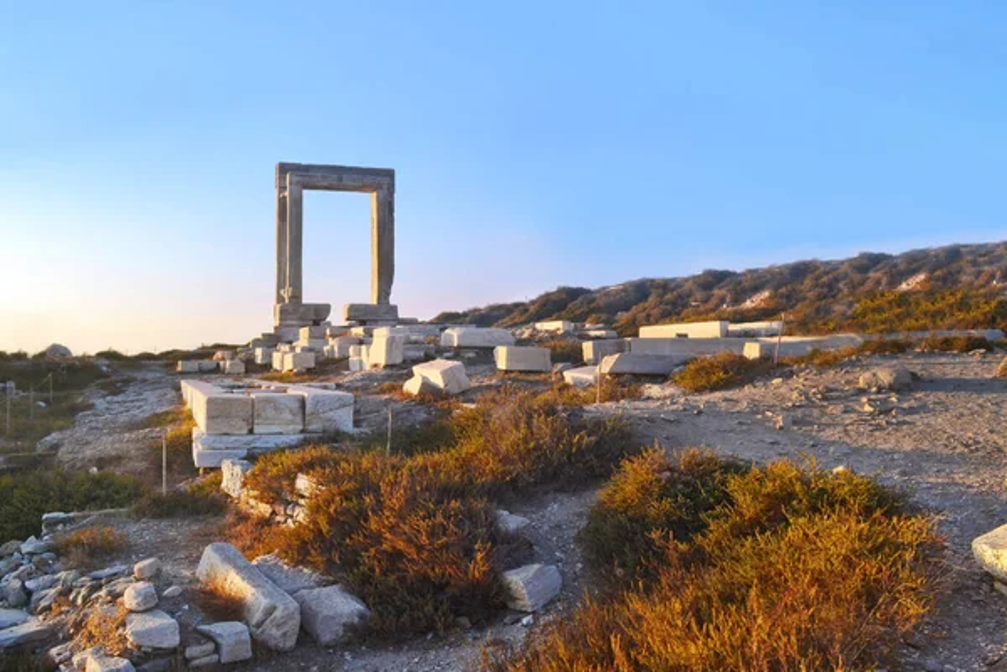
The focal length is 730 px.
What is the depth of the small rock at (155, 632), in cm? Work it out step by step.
Opposite edges: (124, 629), (179, 629)
True span: about 35.7 cm
Apparent span = 179 - 124 = 55 px
Distance = focal length * true span / apparent span = 730 * 35.7 / 55 = 473.8 cm
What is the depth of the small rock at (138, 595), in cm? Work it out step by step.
Opposite edges: (122, 597), (158, 597)
True span: about 25.5 cm
Apparent span = 158 - 122 = 36 px
Distance = focal length * true span / apparent span = 730 * 25.5 / 36 = 517.1 cm
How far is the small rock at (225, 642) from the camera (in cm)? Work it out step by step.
Opposite edges: (198, 631), (249, 631)
True span: about 33.7 cm
Apparent span = 249 - 198 = 51 px
Distance = focal length * true span / apparent span = 730 * 33.7 / 51 = 482.4 cm
